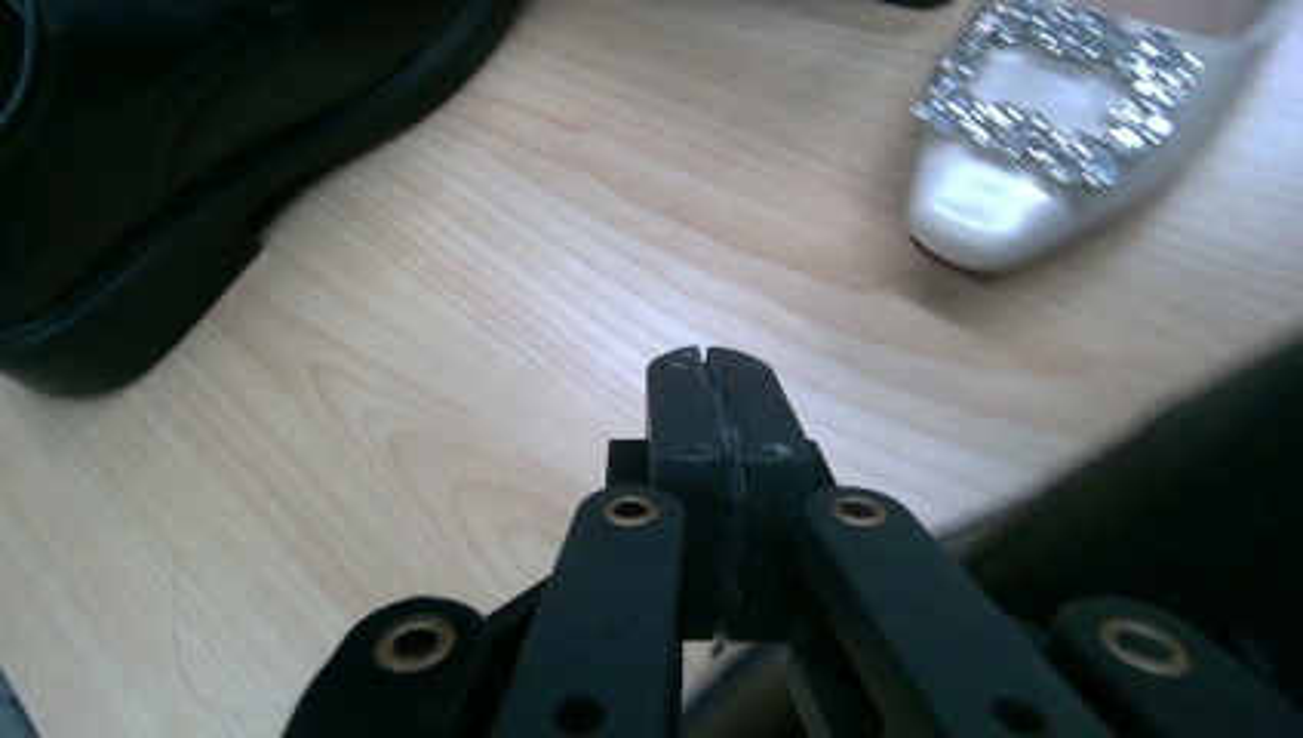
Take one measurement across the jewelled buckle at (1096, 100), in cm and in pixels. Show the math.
Actual size ≈ 5.7 cm
Opposite edges: (959, 43), (1172, 132)
Size in the image = sqrt((1172 - 959)^2 + (132 - 43)^2) = 231 px
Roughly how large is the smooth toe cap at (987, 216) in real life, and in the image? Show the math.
Actual size ≈ 3.8 cm
Opposite edges: (914, 185), (1052, 245)
Size in the image = sqrt((1052 - 914)^2 + (245 - 185)^2) = 150 px
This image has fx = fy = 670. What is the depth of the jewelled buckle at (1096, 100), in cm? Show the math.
Distance = focal length * actual size / size in the image = 670 * 5.7 / 231 = 16.5 cm
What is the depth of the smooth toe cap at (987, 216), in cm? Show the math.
Distance = focal length * actual size / size in the image = 670 * 3.8 / 150 = 17.0 cm
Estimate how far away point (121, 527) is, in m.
0.220
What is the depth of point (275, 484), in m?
0.214
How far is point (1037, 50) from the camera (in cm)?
17.1
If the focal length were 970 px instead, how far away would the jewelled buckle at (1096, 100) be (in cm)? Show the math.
Distance = focal length * actual size / size in the image = 970 * 5.7 / 231 = 23.9 cm
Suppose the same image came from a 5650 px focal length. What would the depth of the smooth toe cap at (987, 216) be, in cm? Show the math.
Distance = focal length * actual size / size in the image = 5650 * 3.8 / 150 = 143.1 cm
